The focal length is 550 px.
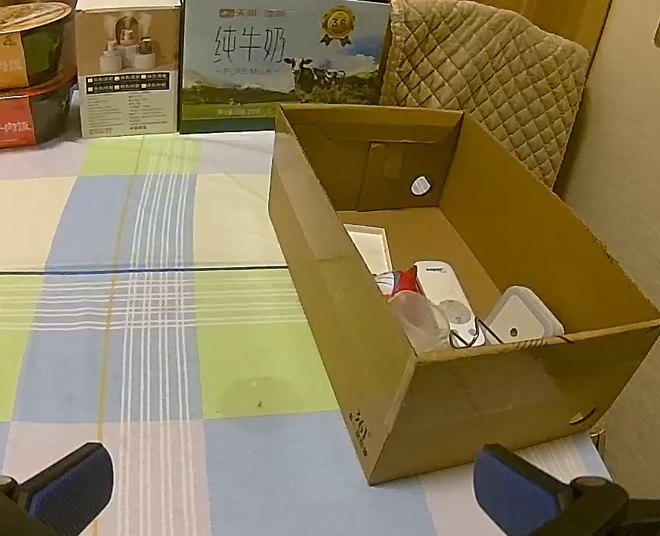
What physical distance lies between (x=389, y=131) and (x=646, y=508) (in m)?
0.524

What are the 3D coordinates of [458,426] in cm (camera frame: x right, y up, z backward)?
(8.3, -10.0, -33.6)

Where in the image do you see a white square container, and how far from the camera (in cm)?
[522, 314], 45.1 cm

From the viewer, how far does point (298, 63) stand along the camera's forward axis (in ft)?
2.313

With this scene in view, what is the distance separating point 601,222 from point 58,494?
110.1cm

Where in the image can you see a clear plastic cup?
[418, 320]

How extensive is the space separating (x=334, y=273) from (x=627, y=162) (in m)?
0.804

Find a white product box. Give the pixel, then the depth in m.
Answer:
(130,61), 0.634 m

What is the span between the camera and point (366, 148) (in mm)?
577

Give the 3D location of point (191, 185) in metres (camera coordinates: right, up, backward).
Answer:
(-0.160, 0.097, -0.623)

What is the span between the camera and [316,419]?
1.311 ft

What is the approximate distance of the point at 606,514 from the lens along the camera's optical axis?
0.077 m

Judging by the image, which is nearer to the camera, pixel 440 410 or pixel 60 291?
pixel 440 410

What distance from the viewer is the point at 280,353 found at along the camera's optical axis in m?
0.448

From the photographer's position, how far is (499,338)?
46.5 centimetres

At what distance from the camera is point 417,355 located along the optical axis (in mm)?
284

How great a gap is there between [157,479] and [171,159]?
1.428 ft

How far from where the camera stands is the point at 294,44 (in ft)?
2.249

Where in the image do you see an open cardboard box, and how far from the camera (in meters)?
(499,408), 0.338 meters

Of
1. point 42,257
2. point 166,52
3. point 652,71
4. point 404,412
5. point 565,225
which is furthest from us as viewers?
point 652,71

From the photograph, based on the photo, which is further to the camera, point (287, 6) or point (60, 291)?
point (287, 6)
